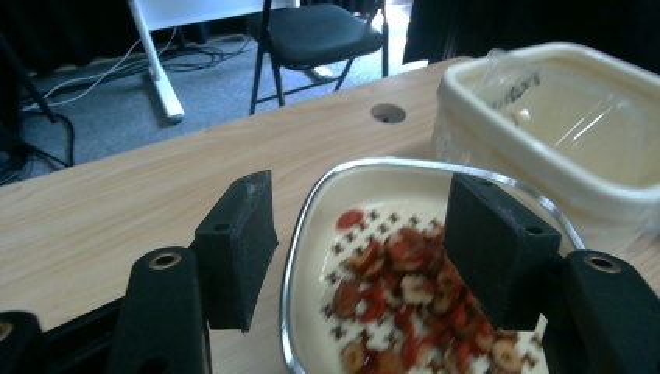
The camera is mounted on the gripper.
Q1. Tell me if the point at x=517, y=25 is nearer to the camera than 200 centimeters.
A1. Yes

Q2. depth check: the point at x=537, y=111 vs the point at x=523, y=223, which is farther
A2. The point at x=537, y=111

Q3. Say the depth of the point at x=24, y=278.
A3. About 28.4 centimeters

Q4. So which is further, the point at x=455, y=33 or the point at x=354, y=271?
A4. The point at x=455, y=33

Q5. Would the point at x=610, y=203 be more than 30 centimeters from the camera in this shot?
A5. No

